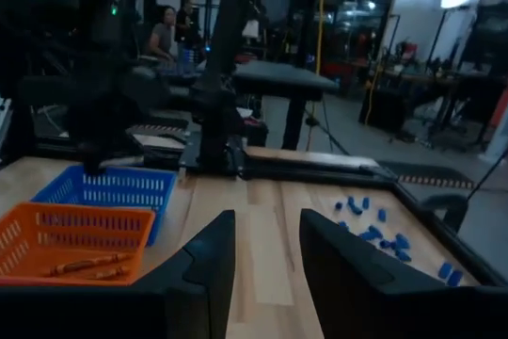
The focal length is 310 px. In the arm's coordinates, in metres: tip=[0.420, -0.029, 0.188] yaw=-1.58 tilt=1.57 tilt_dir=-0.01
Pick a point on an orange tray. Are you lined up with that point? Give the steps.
Orange tray: at (47, 235)
Spot straight below the gripper: below the picture
Error right in the picture ≈ -0.207 m
Error up in the picture ≈ 0.200 m
Picture right, in the arm's axes = (cos(yaw), sin(yaw)) = (cos(-1.58), sin(-1.58)) = (-0.009, -1.000)
Picture up, in the arm's axes = (-sin(yaw), cos(yaw)) = (1.000, -0.009)
Move = error right × picture right + error up × picture up = -0.207 × (-0.009, -1.000) + 0.200 × (1.000, -0.009) = (0.202, 0.205) m
New position = tip + move = (0.420, -0.029) + (0.202, 0.205) = (0.622, 0.176) m
Length of the move = √(0.202² + 0.205²) = 0.288 m
Lined up (within 0.02 m)? 0.288 ≥ 0.02, so no
